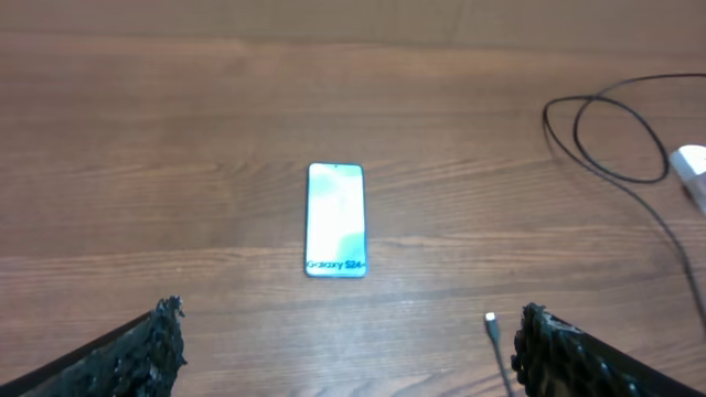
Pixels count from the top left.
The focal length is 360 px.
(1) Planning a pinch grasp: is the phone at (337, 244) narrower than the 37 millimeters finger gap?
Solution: No.
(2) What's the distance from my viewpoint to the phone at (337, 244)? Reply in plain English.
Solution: Looks like 442 millimeters.
